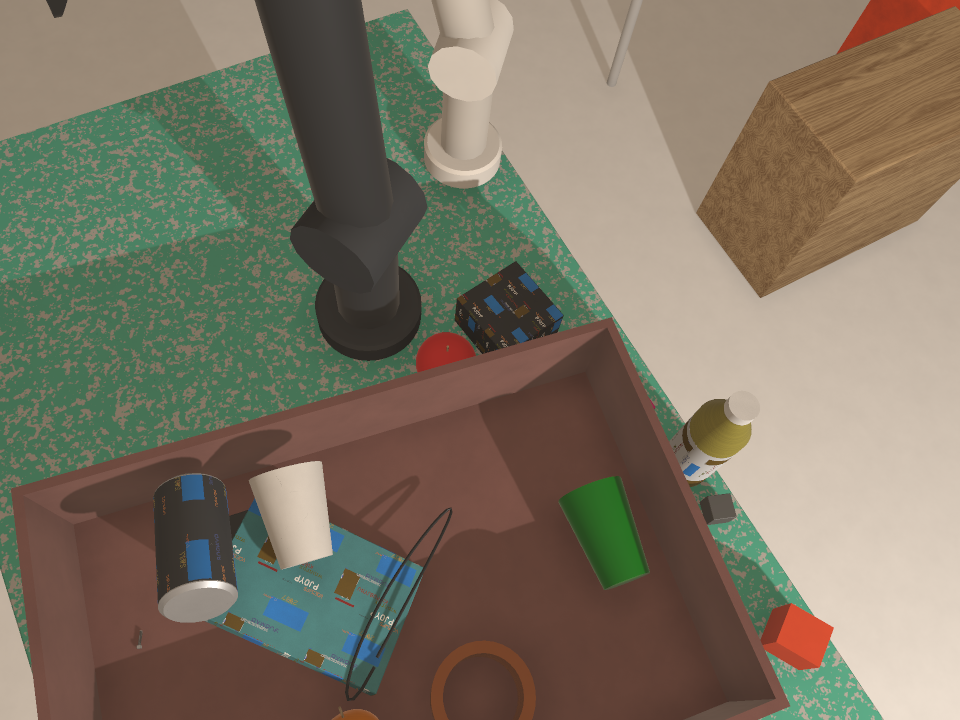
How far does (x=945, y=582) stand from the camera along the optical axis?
175.3 centimetres

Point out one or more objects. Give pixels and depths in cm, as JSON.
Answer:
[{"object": "block", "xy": [718, 509], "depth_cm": 85.6}, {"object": "bottle", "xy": [714, 435], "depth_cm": 77.0}]

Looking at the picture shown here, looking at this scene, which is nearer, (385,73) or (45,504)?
(45,504)

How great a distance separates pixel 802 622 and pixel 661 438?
9.25 inches

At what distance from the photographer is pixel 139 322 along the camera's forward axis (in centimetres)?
92.4

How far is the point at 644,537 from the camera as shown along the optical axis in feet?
2.826

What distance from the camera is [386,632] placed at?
76.9cm

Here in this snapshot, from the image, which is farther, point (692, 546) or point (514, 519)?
point (514, 519)

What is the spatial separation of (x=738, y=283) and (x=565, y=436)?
4.264ft

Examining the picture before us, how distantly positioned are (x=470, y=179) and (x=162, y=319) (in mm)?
415

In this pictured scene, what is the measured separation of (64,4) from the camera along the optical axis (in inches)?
37.24

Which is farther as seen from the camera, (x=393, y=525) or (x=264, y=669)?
(x=393, y=525)

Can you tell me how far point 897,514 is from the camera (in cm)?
181.0

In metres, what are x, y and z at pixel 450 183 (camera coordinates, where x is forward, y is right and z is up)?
(1.028, -0.038, 0.230)

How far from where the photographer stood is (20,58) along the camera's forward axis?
7.089 ft

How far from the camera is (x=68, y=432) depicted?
86.4cm

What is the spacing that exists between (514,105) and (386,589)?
1735mm

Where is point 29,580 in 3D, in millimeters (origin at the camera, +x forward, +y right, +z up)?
(685, -390, -191)
